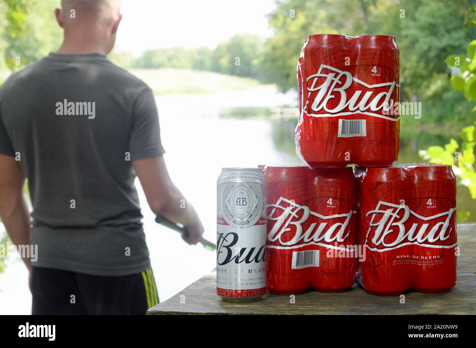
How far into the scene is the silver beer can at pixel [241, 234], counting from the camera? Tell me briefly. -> Approximately 90.2 cm.
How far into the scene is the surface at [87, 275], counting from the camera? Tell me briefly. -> Approximately 132.2 cm.
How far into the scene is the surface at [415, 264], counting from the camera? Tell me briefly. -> Approximately 93.9 cm.
